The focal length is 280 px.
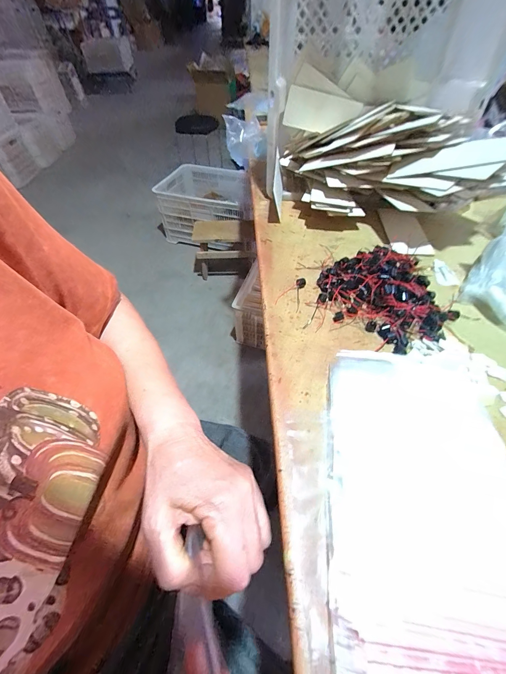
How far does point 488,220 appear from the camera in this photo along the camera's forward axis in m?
0.522

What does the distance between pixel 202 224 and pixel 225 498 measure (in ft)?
5.317

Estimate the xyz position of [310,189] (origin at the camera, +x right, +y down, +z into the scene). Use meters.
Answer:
(0.109, -0.280, 0.534)

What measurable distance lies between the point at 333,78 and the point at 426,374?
59.8 cm

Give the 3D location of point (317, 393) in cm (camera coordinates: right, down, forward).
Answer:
(6.8, 6.0, 29.7)

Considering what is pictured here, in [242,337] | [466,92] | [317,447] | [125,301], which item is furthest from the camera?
[242,337]

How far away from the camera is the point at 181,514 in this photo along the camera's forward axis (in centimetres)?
20.0

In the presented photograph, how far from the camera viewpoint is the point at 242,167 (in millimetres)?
2486

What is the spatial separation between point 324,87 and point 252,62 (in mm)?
2247

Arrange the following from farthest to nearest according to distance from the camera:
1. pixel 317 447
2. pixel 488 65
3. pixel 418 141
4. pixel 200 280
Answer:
pixel 200 280 > pixel 488 65 > pixel 418 141 > pixel 317 447

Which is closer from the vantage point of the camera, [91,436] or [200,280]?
[91,436]

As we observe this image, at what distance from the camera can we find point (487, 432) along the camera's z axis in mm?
268

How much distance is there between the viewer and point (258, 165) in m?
0.712

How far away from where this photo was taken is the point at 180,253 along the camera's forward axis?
73.61 inches

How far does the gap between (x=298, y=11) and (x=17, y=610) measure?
92.1 centimetres

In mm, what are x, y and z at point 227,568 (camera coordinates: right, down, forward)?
(-16, 146, 177)

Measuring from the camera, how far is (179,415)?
25.5 centimetres

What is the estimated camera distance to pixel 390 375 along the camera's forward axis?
11.80 inches

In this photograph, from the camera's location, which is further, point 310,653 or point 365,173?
point 365,173

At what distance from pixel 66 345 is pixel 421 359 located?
350 mm

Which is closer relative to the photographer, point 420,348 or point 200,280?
point 420,348

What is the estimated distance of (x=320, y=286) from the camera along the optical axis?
1.308ft
